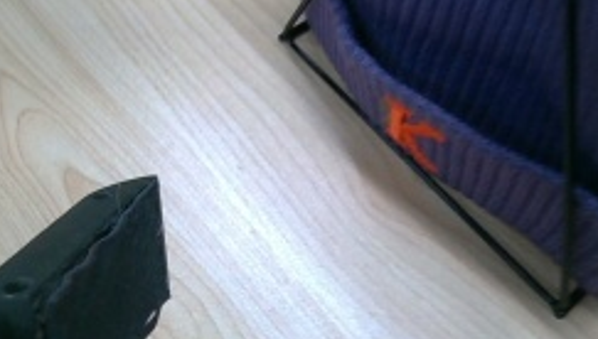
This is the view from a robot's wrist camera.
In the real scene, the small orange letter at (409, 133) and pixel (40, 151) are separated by 16.6 cm, point to point.
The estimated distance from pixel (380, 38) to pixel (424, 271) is 9.9 cm.
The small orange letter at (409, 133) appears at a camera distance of 21.9 cm.
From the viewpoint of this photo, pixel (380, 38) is 22.0 cm away.
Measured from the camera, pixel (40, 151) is 25.2 cm away.
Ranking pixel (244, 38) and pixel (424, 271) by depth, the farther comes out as pixel (244, 38).
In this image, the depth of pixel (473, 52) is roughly 19.0 cm.
